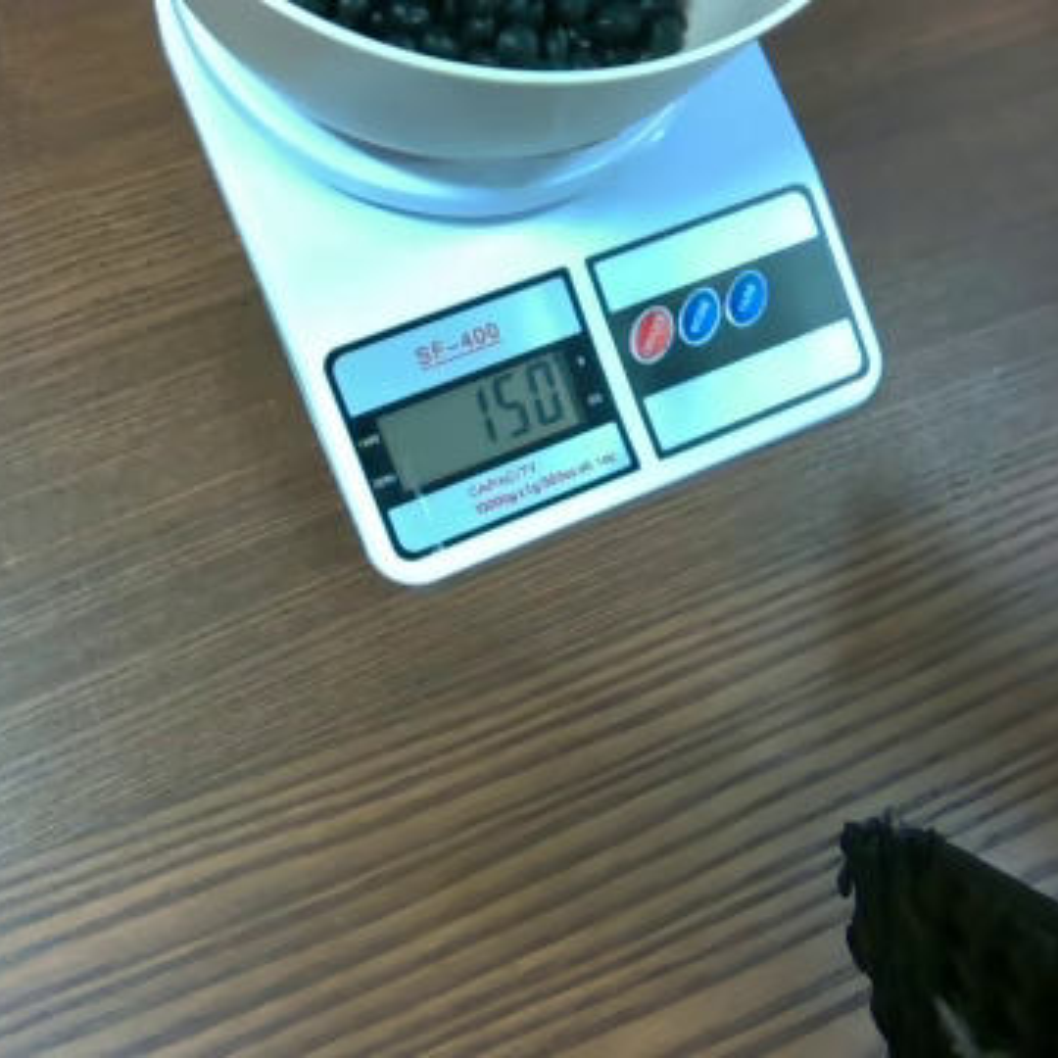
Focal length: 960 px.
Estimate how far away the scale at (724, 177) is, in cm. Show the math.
Real span ~ 15.0 cm
Edges: (267, 303), (784, 99)
Apparent span = sqrt((784 - 267)**2 + (303 - 99)**2) = 556 px
Distance = focal length * real span / apparent span = 960 * 15.0 / 556 = 25.9 cm
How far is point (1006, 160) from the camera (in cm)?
29.1
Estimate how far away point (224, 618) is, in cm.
24.4
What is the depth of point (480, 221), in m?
0.240
